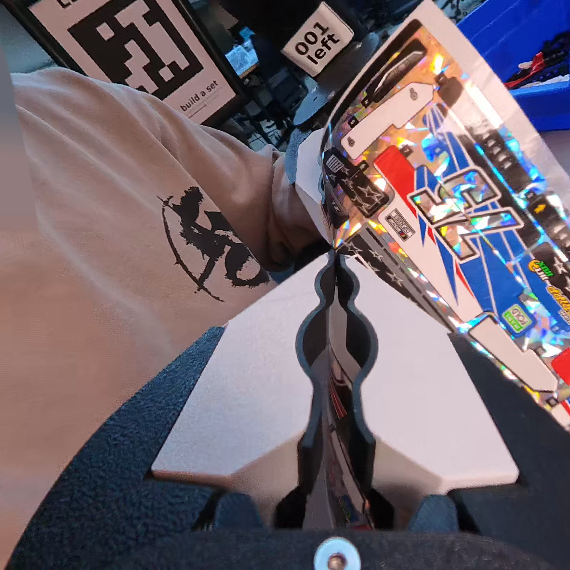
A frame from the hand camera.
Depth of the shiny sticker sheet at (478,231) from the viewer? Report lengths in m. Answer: 0.139 metres
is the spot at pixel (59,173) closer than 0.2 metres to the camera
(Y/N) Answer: N
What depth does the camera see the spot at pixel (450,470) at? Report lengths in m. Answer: 0.060 metres
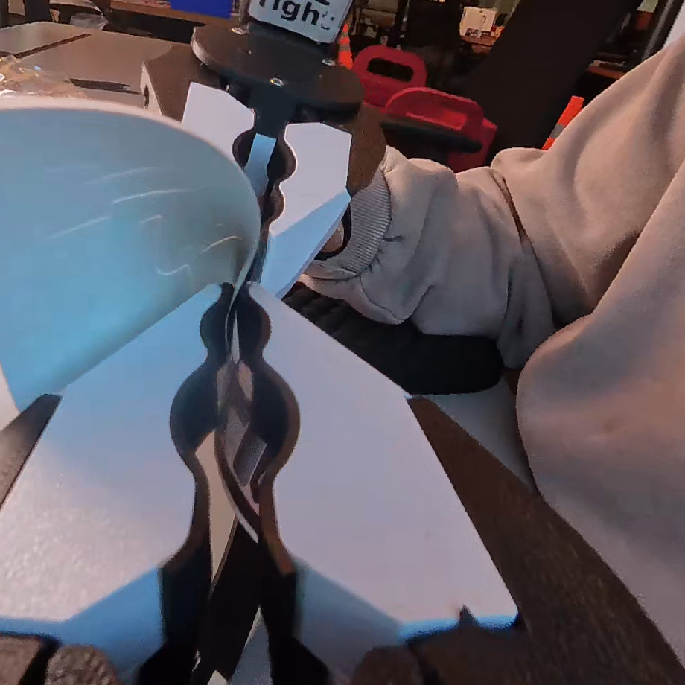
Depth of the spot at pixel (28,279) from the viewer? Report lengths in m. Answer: 0.092 metres
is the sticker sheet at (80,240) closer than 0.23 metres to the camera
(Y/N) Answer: Y
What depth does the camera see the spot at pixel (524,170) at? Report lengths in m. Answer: 0.406 metres
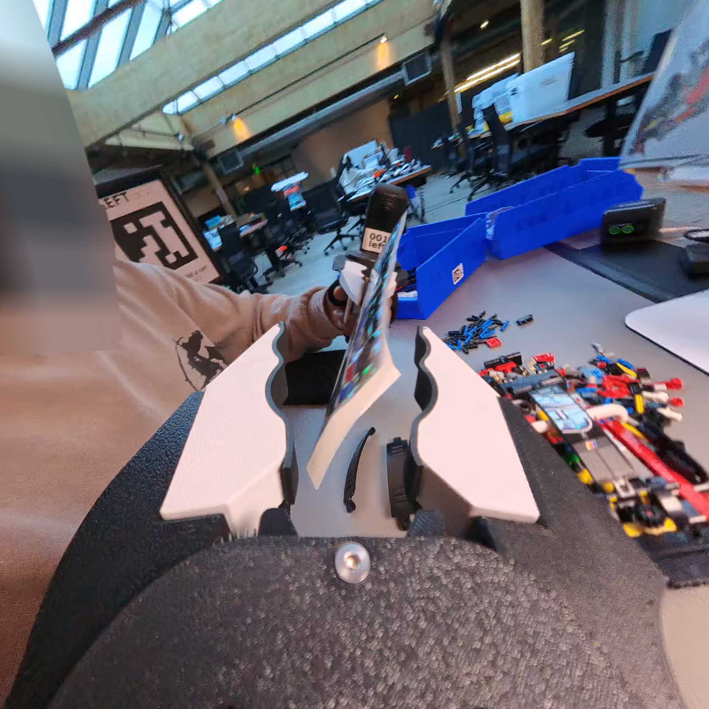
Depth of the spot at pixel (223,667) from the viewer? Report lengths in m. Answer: 0.039 metres
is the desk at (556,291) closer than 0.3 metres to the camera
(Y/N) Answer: N
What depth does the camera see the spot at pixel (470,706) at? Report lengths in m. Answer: 0.037 metres
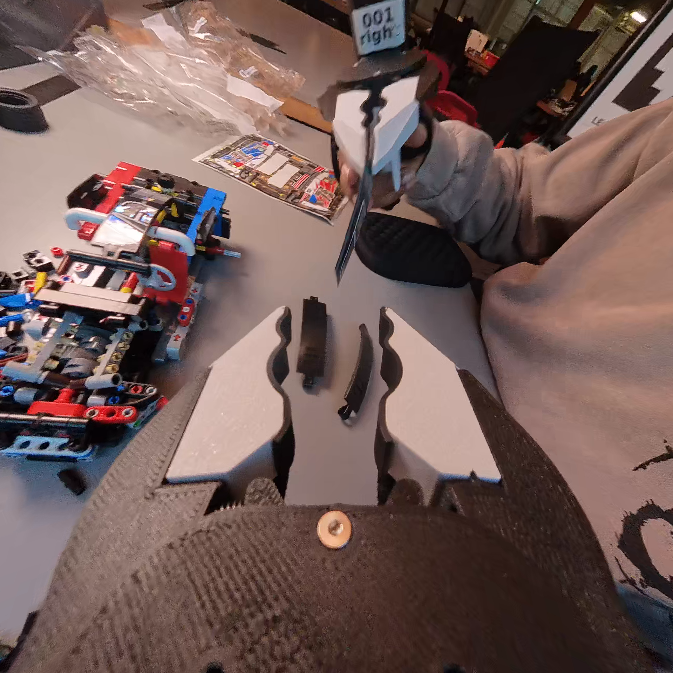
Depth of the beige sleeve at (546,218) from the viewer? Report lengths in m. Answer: 0.347 metres
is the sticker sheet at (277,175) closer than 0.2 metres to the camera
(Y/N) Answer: N
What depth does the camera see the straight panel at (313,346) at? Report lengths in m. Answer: 0.246 metres
